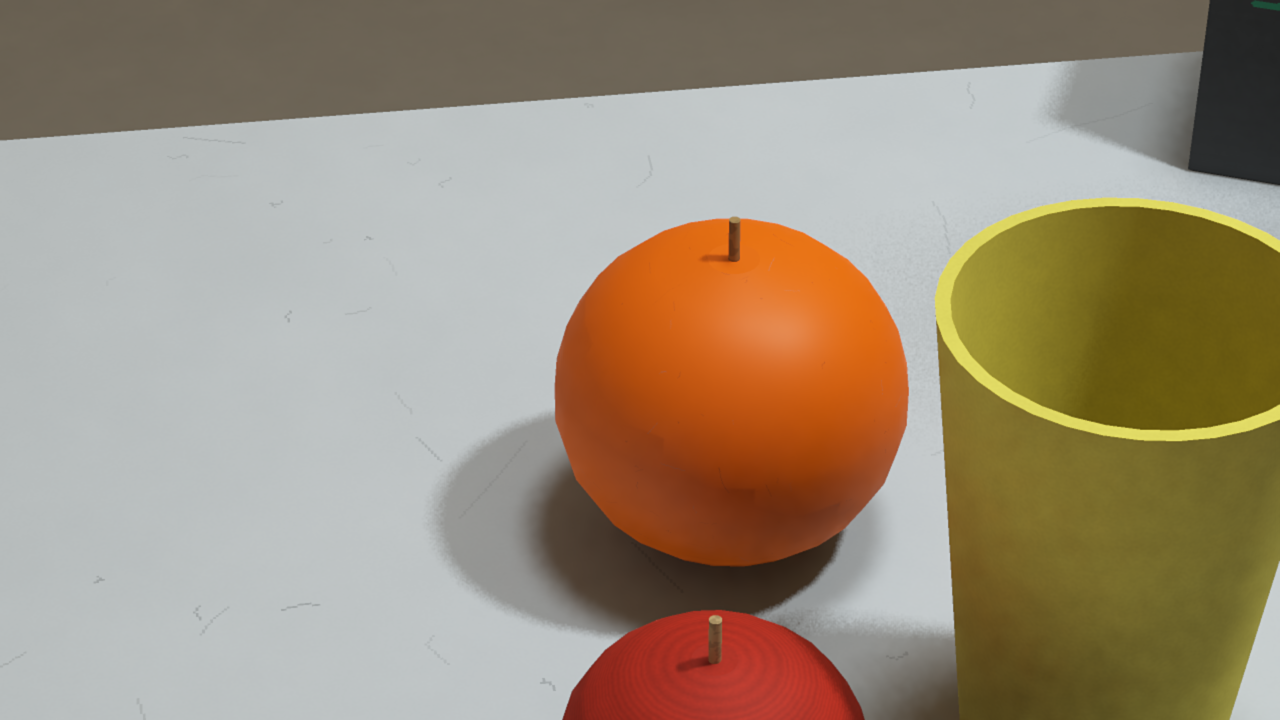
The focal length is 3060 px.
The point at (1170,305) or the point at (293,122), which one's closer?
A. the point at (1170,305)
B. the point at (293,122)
A
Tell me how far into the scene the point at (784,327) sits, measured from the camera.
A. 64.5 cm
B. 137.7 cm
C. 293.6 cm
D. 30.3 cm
A
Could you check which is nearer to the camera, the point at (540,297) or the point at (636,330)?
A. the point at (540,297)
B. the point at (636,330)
B
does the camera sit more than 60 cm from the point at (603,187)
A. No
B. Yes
B
